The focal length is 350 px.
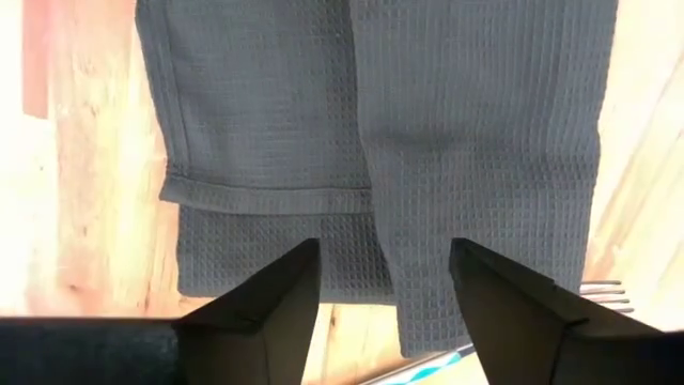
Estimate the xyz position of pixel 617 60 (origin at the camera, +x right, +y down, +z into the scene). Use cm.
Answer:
(13.7, -6.8, 17.2)

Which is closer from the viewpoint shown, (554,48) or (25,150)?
(554,48)

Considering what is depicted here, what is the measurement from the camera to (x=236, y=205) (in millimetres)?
195

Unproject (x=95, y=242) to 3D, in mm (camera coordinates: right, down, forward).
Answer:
(-153, 28, 210)

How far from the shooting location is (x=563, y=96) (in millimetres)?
158

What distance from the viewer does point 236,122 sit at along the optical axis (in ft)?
0.616

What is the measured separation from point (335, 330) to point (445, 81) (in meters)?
0.156

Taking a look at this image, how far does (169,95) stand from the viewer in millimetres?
183

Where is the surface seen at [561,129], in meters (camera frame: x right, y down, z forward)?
(0.101, -0.031, 0.160)

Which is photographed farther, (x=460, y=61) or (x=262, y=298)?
(x=460, y=61)

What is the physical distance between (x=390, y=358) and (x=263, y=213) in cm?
12.0

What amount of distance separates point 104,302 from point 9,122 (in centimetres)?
11.9

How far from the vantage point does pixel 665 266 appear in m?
0.193

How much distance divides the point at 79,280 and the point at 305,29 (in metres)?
0.207

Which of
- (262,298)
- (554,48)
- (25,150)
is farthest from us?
(25,150)

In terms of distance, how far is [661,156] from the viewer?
0.593 feet

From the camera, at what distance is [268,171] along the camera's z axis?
0.631 ft

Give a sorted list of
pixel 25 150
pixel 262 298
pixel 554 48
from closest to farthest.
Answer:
pixel 262 298 < pixel 554 48 < pixel 25 150

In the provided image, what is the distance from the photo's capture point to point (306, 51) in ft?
0.586

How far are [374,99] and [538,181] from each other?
0.087m

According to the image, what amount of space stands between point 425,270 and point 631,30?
6.13 inches

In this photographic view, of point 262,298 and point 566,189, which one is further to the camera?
point 566,189

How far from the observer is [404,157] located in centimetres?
16.5
